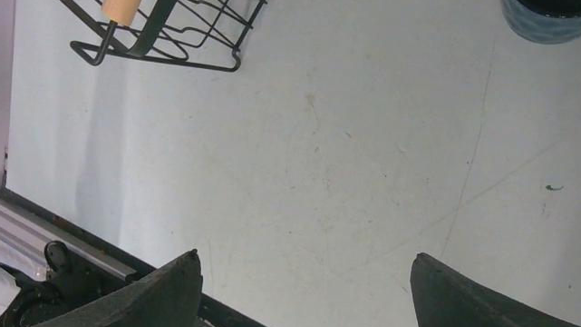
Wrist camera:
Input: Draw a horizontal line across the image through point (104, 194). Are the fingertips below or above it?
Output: Below
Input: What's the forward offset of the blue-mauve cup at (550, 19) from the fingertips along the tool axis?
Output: 17 cm
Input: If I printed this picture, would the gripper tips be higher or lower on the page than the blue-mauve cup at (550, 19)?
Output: Lower
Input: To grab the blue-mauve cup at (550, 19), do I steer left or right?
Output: Right
